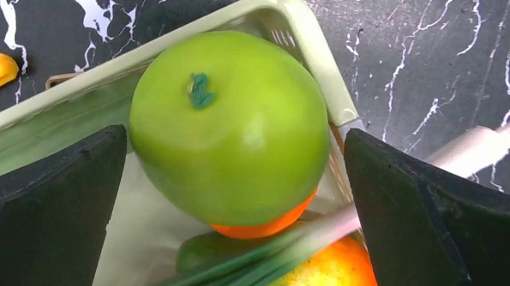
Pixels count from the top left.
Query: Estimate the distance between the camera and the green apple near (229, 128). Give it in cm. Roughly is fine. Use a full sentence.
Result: Along the camera's viewing axis, the green apple near (229, 128) is 12 centimetres out.
